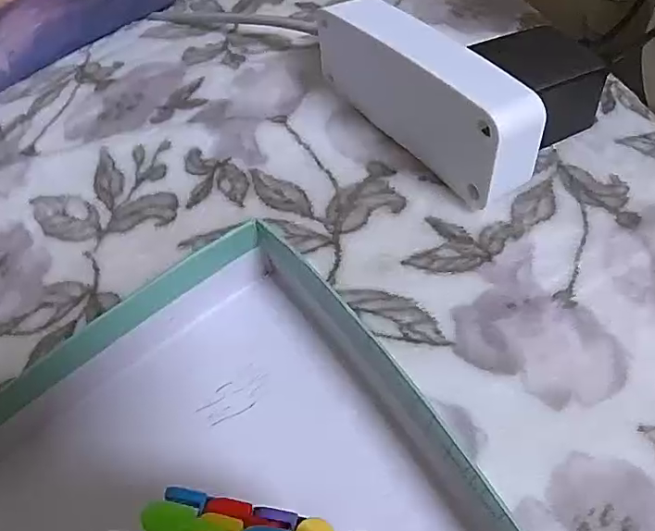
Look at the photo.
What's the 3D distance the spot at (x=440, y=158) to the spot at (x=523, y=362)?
8.9 centimeters
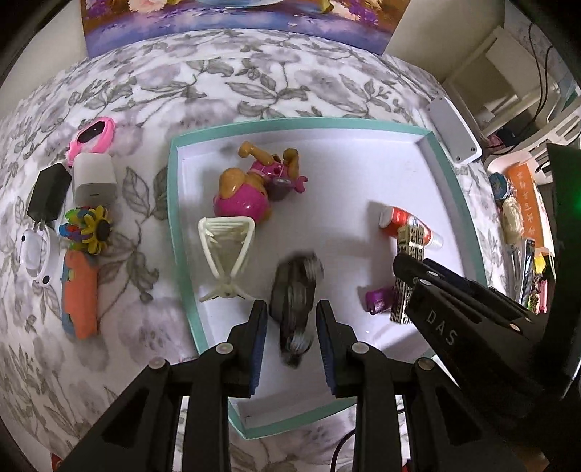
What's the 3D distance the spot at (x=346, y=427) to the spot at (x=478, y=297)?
15.6 centimeters
